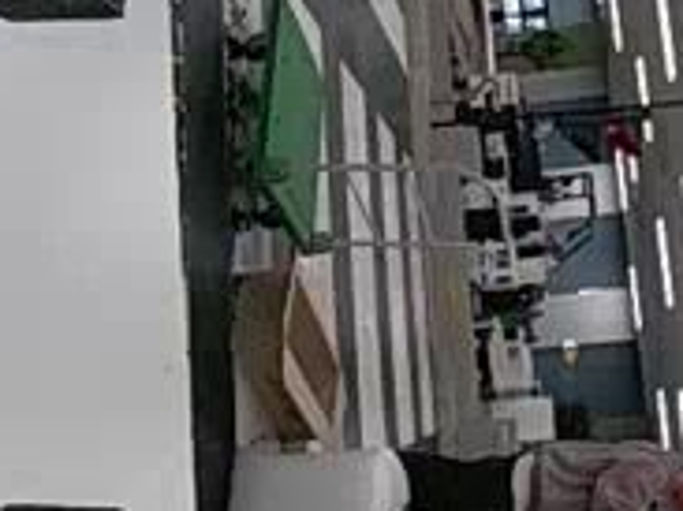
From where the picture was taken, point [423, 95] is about 6.99 meters away.
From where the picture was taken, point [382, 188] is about 5.48 meters away.
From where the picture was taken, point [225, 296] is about 2.74 meters away.
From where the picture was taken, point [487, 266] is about 9.39 meters away.
